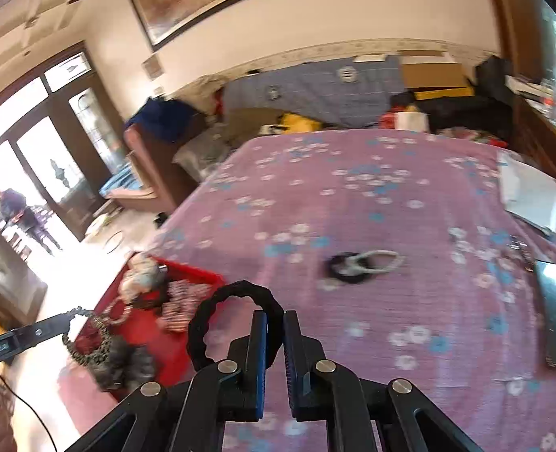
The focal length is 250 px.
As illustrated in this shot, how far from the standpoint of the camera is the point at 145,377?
0.24 metres

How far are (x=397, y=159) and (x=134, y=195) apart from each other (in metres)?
2.33

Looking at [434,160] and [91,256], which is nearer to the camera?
[434,160]

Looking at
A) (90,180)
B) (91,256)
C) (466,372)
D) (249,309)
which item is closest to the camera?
(466,372)

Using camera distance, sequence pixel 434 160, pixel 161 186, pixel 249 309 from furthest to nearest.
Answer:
pixel 161 186, pixel 434 160, pixel 249 309

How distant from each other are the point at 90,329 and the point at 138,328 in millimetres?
101

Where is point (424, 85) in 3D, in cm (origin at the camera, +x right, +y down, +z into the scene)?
(70.5, -70.3, 90.6)

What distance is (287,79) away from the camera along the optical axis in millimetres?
1555

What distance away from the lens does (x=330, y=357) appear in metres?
0.24

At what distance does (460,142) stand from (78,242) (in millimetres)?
3951

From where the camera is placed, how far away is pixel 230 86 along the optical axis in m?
1.85

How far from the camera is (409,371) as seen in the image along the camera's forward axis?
0.652ft

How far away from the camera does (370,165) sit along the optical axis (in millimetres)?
492

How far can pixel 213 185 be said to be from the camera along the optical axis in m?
0.61

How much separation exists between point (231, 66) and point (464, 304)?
92.64 inches

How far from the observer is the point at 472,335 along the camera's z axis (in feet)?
0.65

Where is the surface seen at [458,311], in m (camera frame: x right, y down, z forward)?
(0.216, 0.094, 0.225)

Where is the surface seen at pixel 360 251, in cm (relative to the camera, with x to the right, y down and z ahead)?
(11.7, 3.4, 33.8)

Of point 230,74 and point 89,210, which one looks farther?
point 89,210

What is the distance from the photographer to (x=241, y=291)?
13.2cm

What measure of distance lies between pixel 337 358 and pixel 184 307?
0.688ft

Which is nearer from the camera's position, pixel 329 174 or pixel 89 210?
pixel 329 174

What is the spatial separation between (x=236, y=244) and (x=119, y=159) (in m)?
3.71
